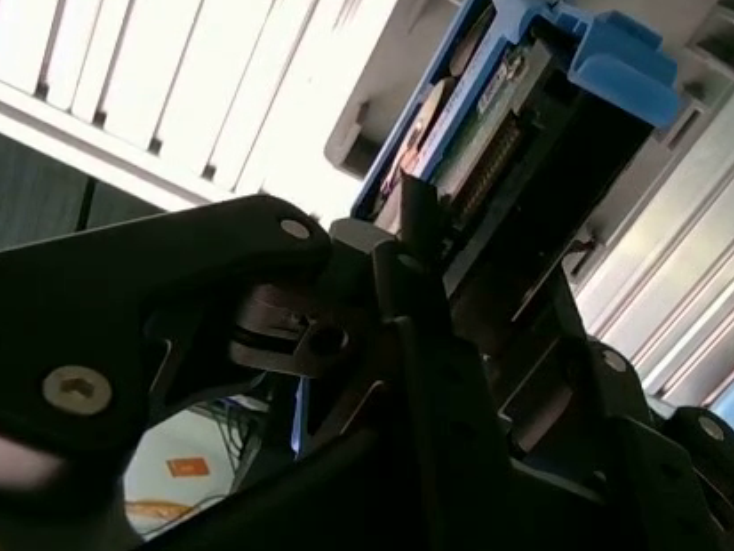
Q1. If I'm looking through this camera, how far away is the point at 31,537, in inches? Reply in plain English.
A1. It's roughly 2.7 in from the lens.

Q2. If I'm looking through this camera, how far away is the point at 242,233, in inches? Reply in plain English.
A2. It's roughly 4.1 in from the lens.

Q3. If I'm looking through this camera, how far away is the point at 502,167, in inches? Reply in plain English.
A3. It's roughly 5.4 in from the lens.

